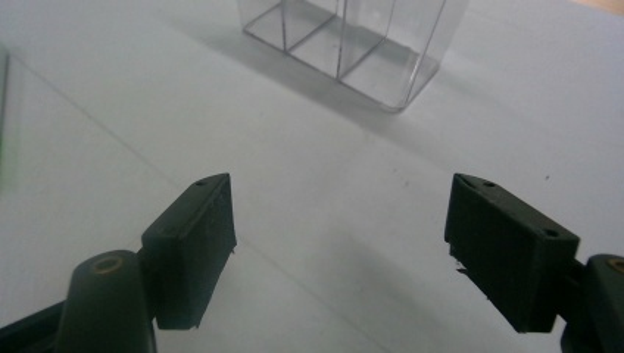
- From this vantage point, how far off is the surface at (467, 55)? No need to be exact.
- Roughly 8 inches from the viewpoint.
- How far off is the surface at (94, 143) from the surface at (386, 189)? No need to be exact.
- Best guess: 6 inches.
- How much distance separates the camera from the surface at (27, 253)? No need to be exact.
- Approximately 5 inches.
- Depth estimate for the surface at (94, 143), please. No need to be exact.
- The depth is 7 inches.
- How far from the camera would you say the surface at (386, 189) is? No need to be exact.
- It's roughly 6 inches from the lens.
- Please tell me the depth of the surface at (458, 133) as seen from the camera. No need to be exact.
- 7 inches from the camera.
